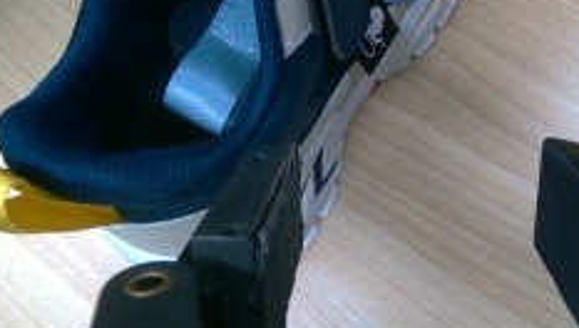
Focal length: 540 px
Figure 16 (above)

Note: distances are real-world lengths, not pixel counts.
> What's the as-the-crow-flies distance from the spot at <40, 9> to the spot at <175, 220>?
About 167 mm.
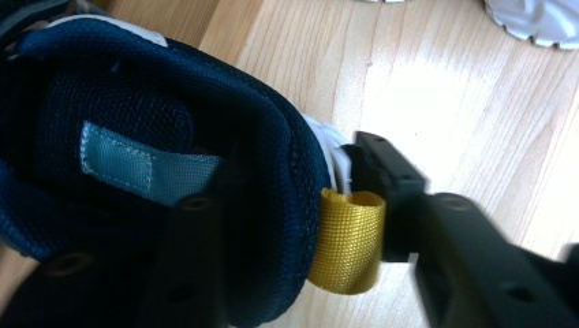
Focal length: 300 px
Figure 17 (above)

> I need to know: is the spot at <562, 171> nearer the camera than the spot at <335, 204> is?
No.
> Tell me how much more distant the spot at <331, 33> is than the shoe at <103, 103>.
About 69 mm.
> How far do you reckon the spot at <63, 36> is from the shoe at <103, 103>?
About 24 mm.
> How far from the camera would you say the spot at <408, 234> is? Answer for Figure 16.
About 205 mm.
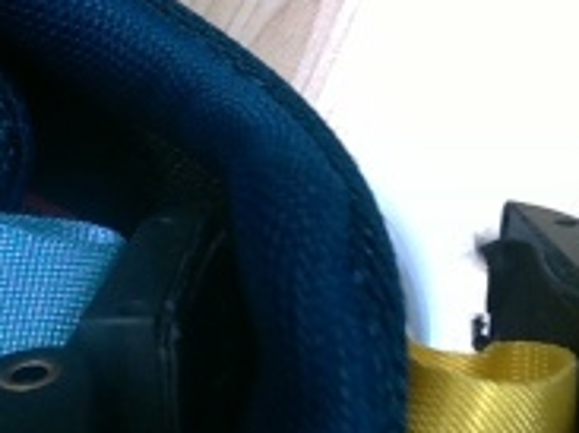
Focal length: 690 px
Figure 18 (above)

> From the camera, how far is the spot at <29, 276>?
About 112 mm.
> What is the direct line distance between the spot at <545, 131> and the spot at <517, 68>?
About 16 mm.
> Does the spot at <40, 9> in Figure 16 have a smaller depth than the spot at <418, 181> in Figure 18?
No.
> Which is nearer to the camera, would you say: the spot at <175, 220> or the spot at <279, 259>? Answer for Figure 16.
The spot at <279, 259>.
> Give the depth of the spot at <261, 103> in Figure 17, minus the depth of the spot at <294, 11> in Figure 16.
-41 mm.
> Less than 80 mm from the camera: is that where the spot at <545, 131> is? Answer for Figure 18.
No.
